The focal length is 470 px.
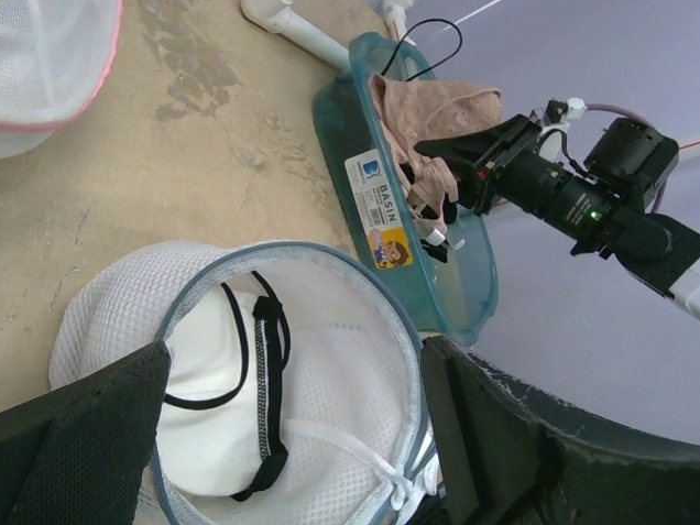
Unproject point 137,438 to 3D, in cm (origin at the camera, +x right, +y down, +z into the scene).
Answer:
(-5.5, 4.6, 11.9)

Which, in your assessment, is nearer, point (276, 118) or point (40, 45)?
point (40, 45)

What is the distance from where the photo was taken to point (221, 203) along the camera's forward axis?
0.383 meters

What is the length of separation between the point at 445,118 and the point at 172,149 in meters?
0.320

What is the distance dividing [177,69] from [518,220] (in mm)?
605

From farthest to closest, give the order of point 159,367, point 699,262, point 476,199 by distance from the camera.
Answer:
1. point 476,199
2. point 699,262
3. point 159,367

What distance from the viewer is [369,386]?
11.45 inches

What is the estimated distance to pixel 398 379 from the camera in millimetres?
284

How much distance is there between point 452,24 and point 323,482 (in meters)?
0.864

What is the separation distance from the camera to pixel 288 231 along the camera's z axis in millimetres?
448

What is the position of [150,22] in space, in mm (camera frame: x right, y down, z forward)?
(-157, -188, 361)

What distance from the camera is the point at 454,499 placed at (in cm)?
12.6

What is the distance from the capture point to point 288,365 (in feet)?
1.062

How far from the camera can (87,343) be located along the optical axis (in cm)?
21.3

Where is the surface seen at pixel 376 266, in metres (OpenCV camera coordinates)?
(0.029, 0.005, 0.531)

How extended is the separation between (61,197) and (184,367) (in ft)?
0.413

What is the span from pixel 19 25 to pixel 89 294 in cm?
12.8

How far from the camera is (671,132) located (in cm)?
69.3

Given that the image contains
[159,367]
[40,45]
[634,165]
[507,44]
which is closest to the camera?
[159,367]

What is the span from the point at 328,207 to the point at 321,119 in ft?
0.327

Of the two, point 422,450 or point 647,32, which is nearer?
point 422,450

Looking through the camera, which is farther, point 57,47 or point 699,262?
point 699,262

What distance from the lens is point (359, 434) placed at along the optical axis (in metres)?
0.280
